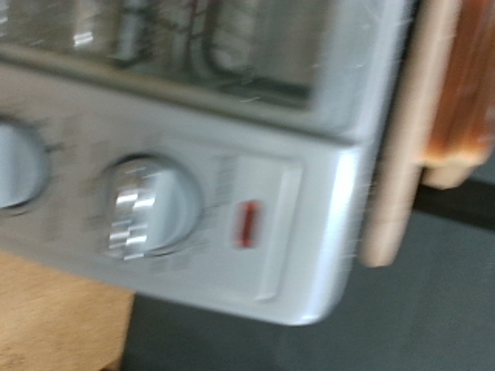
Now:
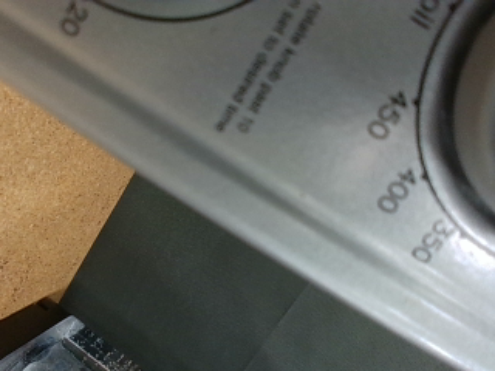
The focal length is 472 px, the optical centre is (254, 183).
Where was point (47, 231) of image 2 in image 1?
[86, 314]
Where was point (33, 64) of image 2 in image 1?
out of view
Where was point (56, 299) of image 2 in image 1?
[115, 368]
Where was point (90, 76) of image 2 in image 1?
[8, 236]
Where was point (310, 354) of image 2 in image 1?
[311, 355]
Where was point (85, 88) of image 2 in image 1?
[8, 240]
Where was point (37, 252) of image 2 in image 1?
[85, 332]
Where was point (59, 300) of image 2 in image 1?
[118, 369]
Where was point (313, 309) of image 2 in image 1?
hidden
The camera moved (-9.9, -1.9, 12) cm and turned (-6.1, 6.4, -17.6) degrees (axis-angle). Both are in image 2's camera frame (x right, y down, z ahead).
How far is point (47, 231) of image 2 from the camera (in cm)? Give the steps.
Same point in image 1: (86, 314)
Lens distortion: small
Without the rotation = (86, 314) rotated by (6.1, -6.4, 17.6) degrees = (2, 201)
Disparity in x = 2 - 47 = -45 px
Pixels from centre = 2 - 254 = -252 px
Depth = (focal length * move right - pixels from centre * move ahead) / disparity = (472 * (-9.9) - (-252) * 12) / (-45) = (-4672.8 - (-3024)) / (-45) = -1648.8 / (-45) = 36.6 cm
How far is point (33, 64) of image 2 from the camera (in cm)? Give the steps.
Same point in image 1: out of view, so can't triangulate
Depth by eye: about 6.4 cm
